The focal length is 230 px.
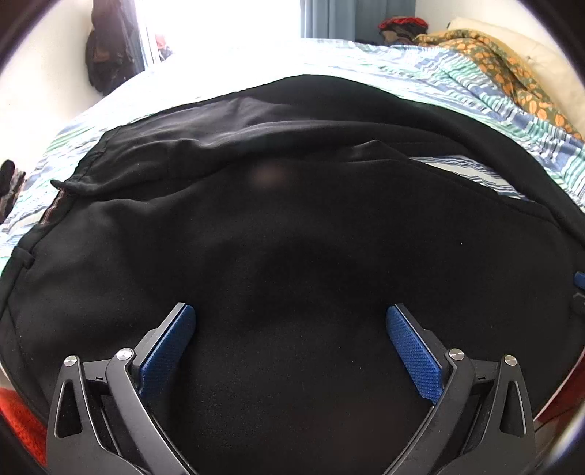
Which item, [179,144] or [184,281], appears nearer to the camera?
[184,281]

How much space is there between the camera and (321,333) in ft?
0.339

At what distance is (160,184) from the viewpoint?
158 millimetres

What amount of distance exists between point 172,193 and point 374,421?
18.9cm

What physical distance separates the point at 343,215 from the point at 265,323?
0.255 feet

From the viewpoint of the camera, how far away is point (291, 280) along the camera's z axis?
117mm

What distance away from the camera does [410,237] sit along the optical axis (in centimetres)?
12.9

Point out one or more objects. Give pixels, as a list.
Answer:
- waistband [55, 205]

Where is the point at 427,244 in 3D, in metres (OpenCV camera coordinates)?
(0.088, 0.000, 0.126)

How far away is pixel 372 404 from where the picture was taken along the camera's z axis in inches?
3.25

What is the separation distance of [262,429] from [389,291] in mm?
95

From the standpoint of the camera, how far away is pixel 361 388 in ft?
0.287

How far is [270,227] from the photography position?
130mm

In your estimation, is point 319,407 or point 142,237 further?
point 142,237

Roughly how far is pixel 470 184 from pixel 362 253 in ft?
0.455

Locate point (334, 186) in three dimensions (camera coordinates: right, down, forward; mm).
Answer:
(29, -39, 146)

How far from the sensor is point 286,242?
4.93 inches

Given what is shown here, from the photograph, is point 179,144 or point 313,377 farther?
point 179,144
